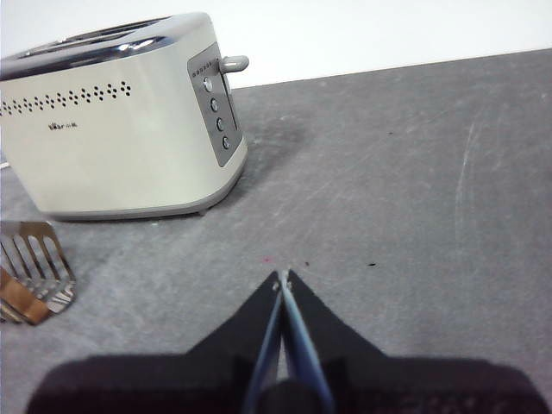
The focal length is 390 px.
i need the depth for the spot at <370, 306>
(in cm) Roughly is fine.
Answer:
Around 27 centimetres
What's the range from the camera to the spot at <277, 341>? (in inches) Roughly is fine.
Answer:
Around 4 inches
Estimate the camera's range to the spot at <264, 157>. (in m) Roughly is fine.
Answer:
Around 0.51 metres
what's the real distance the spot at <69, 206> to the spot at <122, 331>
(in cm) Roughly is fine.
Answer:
Around 20 centimetres
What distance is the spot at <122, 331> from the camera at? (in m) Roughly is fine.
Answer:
Around 0.30 metres
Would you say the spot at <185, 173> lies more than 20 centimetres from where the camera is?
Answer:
Yes
